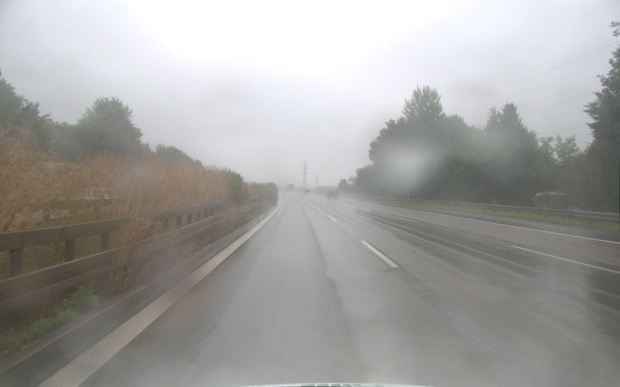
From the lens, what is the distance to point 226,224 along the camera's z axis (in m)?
15.7

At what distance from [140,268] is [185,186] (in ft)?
19.6

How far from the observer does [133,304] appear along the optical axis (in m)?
6.74

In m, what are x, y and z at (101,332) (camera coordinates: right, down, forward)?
(-2.28, 1.44, 5.55)

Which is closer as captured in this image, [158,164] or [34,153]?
[34,153]

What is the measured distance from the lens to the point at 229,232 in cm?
1749

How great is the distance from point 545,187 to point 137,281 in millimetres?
75185

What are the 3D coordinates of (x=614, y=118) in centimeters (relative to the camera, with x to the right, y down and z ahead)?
(1899, -435, 3310)

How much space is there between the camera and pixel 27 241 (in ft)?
19.1

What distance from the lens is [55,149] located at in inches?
275

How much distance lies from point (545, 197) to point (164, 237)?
42.2m

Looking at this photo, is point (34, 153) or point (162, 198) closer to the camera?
point (34, 153)

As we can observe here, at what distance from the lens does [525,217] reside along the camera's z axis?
107 ft

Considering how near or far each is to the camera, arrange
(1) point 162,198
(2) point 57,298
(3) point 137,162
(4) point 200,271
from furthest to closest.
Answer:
(3) point 137,162 > (1) point 162,198 > (4) point 200,271 > (2) point 57,298

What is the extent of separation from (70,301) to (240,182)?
59.1 ft

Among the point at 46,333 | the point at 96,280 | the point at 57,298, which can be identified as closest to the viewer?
the point at 46,333

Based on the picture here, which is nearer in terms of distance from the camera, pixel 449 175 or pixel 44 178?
pixel 44 178

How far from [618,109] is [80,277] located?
3053cm

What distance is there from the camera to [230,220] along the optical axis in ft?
52.7

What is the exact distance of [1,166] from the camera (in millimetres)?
5558

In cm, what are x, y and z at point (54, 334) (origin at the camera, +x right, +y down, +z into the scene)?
(-250, 132, 499)

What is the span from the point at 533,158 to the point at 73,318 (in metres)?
58.8

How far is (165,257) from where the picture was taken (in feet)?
30.4
